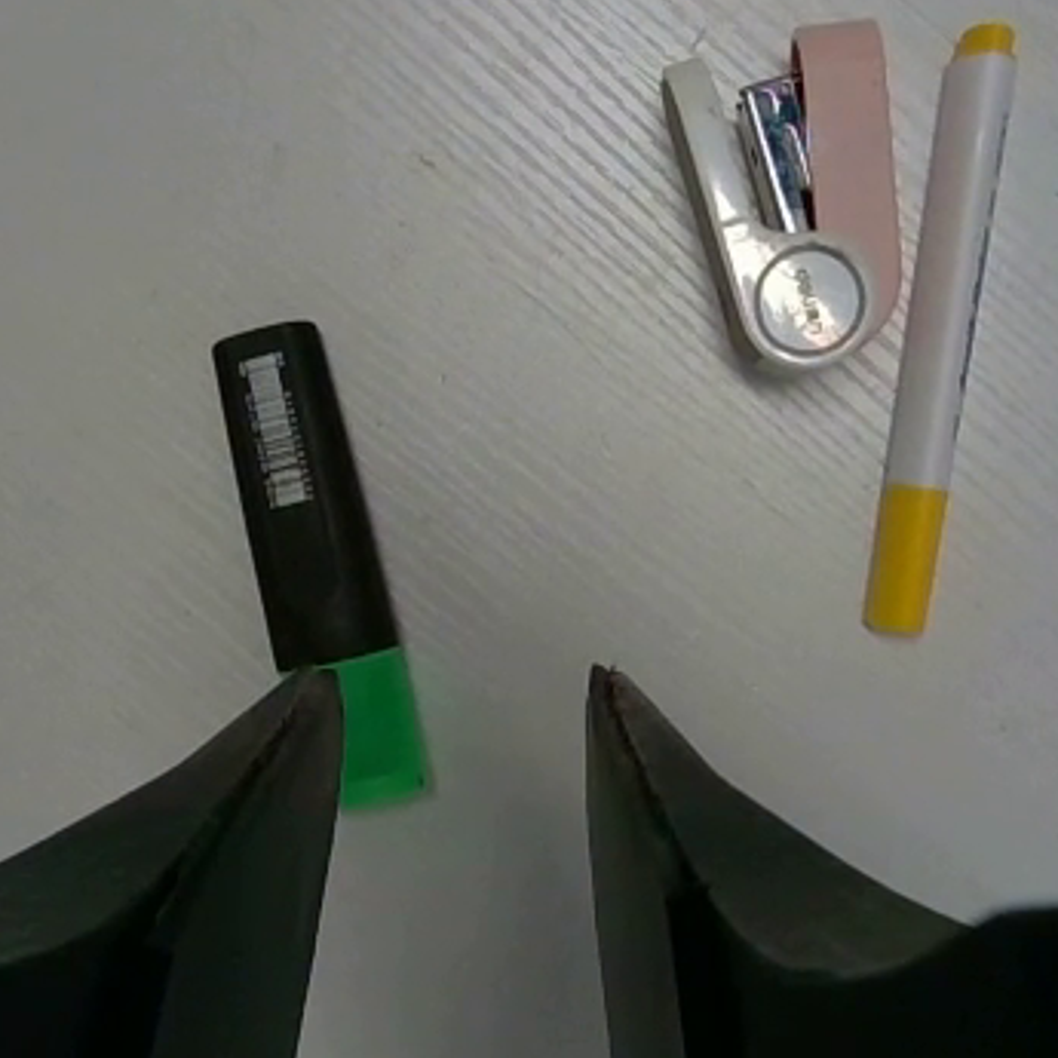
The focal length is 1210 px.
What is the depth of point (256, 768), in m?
0.109
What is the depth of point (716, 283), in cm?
24.4
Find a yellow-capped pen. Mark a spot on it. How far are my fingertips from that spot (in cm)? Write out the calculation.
Where the fingertips would meet: pixel (462, 698), depth ≈ 14.9 cm
Yellow-capped pen: pixel (979, 84), depth ≈ 23.9 cm
Forward = object depth − fingertip depth = 23.9 − 14.9 = 9.0 cm
Right of the fingertips ≈ 10.0 cm
Down from the fingertips ≈ -11.3 cm
Distance = √(forward² + right² + down²) = √(9.0² + 10.0² + (-11.3)²) = 17.6 cm
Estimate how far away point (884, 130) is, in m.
0.227
